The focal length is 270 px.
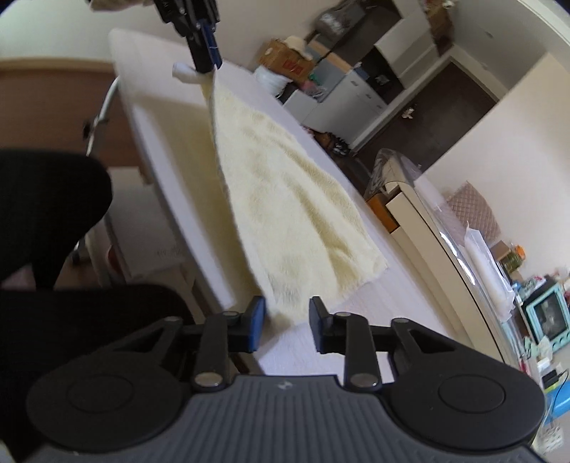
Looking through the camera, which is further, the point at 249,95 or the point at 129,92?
the point at 249,95

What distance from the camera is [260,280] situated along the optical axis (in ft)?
0.557

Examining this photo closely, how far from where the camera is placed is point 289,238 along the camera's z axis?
235 millimetres

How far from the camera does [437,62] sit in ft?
8.037

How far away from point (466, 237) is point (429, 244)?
0.142 meters

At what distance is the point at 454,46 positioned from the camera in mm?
2214

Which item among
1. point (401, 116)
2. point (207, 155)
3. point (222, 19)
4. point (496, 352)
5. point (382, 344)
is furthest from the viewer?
point (401, 116)

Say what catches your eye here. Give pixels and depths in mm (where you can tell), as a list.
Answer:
- towel (295, 213): 268 mm
- black chair (53, 213)

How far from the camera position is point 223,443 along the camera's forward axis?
1.45 inches

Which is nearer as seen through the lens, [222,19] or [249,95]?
[249,95]

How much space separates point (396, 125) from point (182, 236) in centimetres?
366.2

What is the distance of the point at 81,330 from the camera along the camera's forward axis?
205mm

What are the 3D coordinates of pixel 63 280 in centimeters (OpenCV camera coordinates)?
(-65.3, 11.3, 56.8)

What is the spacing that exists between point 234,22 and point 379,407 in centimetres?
217.2

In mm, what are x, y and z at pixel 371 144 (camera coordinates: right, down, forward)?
(1174, -1343, 3337)

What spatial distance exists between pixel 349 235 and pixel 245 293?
175 mm

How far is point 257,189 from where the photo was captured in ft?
0.828

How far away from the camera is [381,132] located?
3.234 metres
